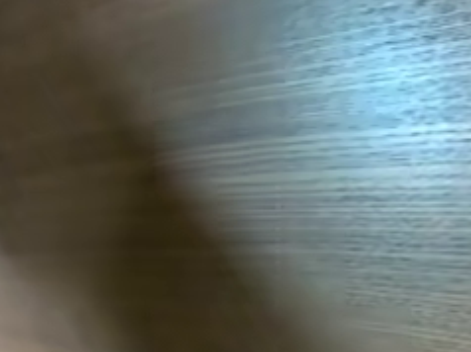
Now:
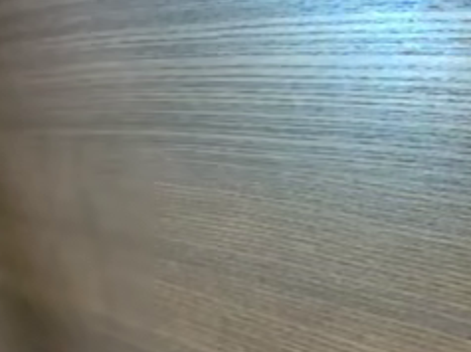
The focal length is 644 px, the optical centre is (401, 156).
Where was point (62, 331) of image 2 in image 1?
out of view
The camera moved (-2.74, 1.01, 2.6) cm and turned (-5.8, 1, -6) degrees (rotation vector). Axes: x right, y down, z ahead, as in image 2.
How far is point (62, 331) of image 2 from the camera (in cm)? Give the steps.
In image 1: out of view, so can't triangulate
Depth by eye ≈ 35.6 cm
